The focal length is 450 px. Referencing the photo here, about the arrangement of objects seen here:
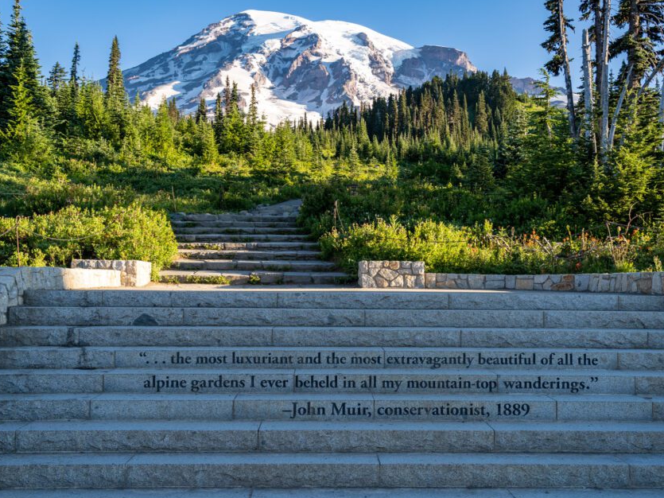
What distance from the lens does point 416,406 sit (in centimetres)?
435

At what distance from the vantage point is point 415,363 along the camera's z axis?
196 inches

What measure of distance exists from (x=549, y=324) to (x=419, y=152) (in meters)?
45.6

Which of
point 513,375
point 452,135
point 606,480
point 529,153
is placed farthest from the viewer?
point 452,135

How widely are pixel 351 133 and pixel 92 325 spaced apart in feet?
221

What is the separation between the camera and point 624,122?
15.5m

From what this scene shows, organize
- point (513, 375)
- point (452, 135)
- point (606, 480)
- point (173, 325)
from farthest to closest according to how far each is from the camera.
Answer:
point (452, 135), point (173, 325), point (513, 375), point (606, 480)

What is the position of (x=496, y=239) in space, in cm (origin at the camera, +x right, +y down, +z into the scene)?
(387, -21, 1050)

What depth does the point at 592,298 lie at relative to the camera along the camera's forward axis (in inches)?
241

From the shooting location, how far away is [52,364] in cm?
495

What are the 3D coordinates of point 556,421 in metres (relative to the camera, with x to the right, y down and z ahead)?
(2.18, 1.67, 4.29)

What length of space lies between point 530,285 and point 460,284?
1271 mm

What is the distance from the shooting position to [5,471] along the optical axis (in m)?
3.77

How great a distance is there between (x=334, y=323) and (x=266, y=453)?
2.04m

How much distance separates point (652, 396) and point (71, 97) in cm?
3416

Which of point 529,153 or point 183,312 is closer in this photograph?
point 183,312

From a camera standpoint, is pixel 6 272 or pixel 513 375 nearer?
pixel 513 375

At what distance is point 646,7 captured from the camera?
19.1 m

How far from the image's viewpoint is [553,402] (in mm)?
4336

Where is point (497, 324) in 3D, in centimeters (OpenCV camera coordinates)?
(214, 98, 575)

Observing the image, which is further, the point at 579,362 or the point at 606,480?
the point at 579,362

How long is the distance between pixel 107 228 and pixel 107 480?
23.7 feet

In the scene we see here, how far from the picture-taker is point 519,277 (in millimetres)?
8310
